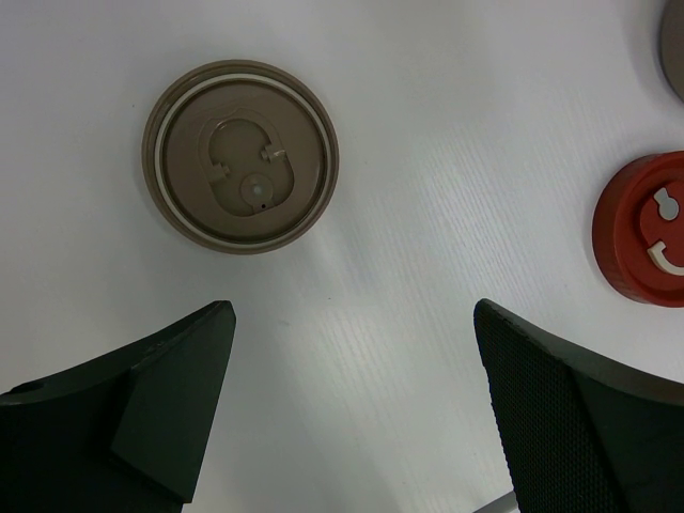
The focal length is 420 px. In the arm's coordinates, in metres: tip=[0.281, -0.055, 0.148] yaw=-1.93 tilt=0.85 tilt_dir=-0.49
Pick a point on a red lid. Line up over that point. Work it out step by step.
Red lid: at (637, 234)
Spot straight below the gripper: (324, 280)
Offset right in the picture ≈ 0.223 m
Offset up in the picture ≈ 0.030 m
Picture right, in the arm's axes = (cos(yaw), sin(yaw)) = (cos(-1.93), sin(-1.93)) = (-0.352, -0.936)
Picture up, in the arm's axes = (-sin(yaw), cos(yaw)) = (0.936, -0.352)
Move = offset right × picture right + offset up × picture up = 0.223 × (-0.352, -0.936) + 0.030 × (0.936, -0.352) = (-0.050, -0.219) m
Goal = tip + move = (0.281, -0.055) + (-0.050, -0.219) = (0.231, -0.274) m
Length of the move = √((-0.050)² + (-0.219)²) = 0.225 m
Lined up before moving (within 0.02 m)? 0.225 ≥ 0.02, so no
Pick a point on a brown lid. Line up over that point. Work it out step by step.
Brown lid: at (241, 159)
Spot straight below the gripper: (324, 280)
Offset right in the picture ≈ -0.052 m
Offset up in the picture ≈ 0.077 m
Picture right, in the arm's axes = (cos(yaw), sin(yaw)) = (cos(-1.93), sin(-1.93)) = (-0.352, -0.936)
Picture up, in the arm's axes = (-sin(yaw), cos(yaw)) = (0.936, -0.352)
Move = offset right × picture right + offset up × picture up = -0.052 × (-0.352, -0.936) + 0.077 × (0.936, -0.352) = (0.090, 0.022) m
Goal = tip + move = (0.281, -0.055) + (0.090, 0.022) = (0.371, -0.033) m
Length of the move = √(0.090² + 0.022²) = 0.093 m
Lined up before moving (within 0.02 m)? 0.093 ≥ 0.02, so no
